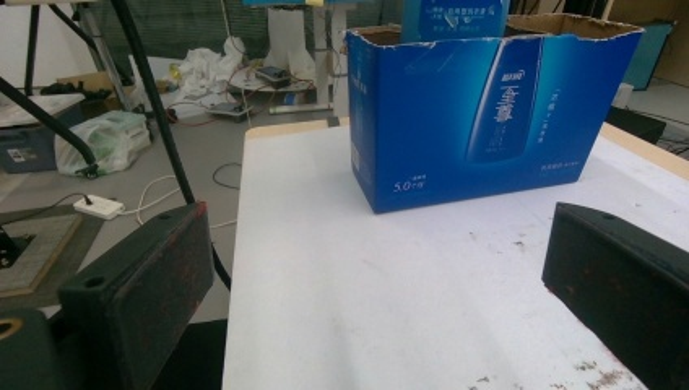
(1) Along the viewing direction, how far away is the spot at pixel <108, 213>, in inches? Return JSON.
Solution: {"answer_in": 63.3}
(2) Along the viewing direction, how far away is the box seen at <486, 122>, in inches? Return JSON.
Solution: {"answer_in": 12.5}
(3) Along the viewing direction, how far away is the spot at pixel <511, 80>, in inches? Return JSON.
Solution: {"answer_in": 11.9}
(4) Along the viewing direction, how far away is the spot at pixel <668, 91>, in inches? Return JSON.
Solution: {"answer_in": 104.4}
